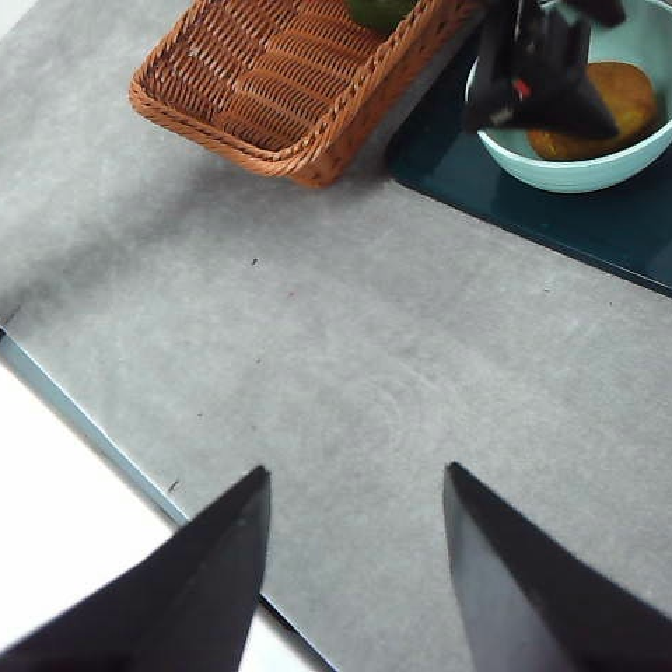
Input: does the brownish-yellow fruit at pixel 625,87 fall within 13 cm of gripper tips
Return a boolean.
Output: false
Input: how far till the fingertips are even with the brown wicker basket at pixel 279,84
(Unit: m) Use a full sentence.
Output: The fingertips would come level with the brown wicker basket at pixel 279,84 after a forward move of 0.424 m.
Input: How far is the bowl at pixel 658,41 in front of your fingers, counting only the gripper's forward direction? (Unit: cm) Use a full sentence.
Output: The gripper's remaining advance to be level with the bowl at pixel 658,41 is 28.0 cm.
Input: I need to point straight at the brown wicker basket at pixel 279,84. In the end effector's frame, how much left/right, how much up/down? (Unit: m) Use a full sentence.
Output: To line the gripper up with the brown wicker basket at pixel 279,84 in its own frame, it should move 0.058 m to the left and 0.075 m up.
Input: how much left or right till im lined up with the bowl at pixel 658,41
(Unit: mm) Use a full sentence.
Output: The lateral move that lines the hand up with the bowl at pixel 658,41 is 167 mm to the right.
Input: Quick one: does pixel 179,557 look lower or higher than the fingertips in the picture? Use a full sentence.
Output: Pixel 179,557 is lower in the picture.
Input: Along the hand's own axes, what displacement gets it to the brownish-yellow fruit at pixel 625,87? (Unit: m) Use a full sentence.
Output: Measured from the fingertips in the tool frame, the brownish-yellow fruit at pixel 625,87 lies 0.144 m to the right, 0.073 m up and 0.259 m forward.
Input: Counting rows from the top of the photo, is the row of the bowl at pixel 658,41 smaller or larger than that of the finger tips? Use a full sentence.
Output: The row number is smaller for the bowl at pixel 658,41.
